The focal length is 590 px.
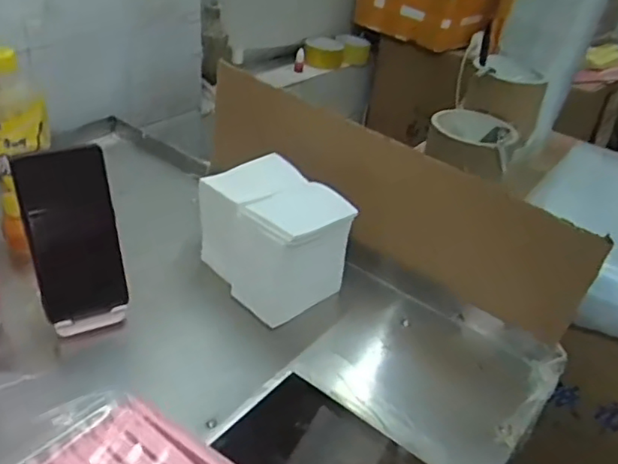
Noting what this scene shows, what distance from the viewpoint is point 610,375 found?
0.650 metres

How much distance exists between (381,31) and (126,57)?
2.167ft

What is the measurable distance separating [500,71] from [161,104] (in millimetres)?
539

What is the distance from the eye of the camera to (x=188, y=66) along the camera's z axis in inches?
38.52

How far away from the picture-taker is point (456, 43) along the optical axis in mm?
1275

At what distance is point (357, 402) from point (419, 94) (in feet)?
3.606

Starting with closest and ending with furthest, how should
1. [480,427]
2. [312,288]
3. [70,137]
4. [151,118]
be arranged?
[480,427] < [312,288] < [70,137] < [151,118]

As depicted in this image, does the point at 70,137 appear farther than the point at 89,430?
Yes

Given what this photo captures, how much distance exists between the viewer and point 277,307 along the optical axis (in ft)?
1.916

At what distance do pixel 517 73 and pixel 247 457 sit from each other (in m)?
0.556

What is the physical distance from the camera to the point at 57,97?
0.807 metres

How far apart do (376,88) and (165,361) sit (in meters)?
1.157

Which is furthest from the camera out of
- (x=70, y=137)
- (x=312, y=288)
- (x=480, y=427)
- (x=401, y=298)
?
(x=70, y=137)

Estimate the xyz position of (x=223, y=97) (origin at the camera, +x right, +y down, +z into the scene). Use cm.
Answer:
(-10.8, -17.0, 74.0)

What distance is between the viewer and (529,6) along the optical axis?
760 millimetres

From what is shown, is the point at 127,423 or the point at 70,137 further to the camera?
the point at 70,137

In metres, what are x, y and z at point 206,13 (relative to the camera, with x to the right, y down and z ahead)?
(-0.193, -0.412, 1.109)

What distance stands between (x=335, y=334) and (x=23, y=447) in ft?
0.997

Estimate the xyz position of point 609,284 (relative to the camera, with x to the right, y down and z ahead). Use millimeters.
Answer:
(311, 55, 609)

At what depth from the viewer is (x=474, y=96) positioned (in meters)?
0.742

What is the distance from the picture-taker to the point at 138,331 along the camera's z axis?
0.595m

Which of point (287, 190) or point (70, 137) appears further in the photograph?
point (70, 137)

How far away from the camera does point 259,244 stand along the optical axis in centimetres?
55.9
